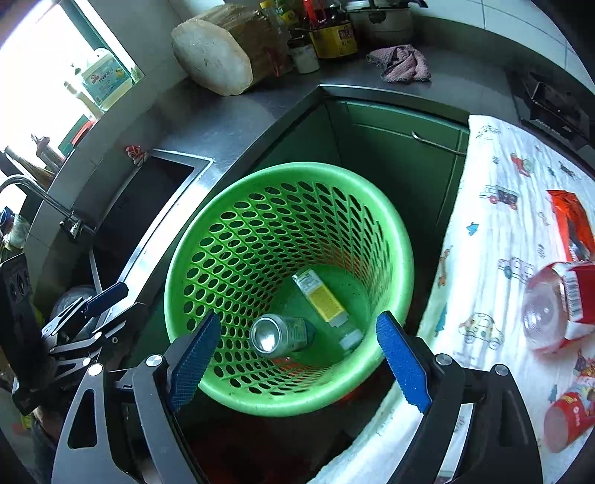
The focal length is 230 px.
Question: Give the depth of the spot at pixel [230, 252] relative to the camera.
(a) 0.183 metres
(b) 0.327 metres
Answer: b

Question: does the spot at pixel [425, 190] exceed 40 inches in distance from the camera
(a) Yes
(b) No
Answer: b

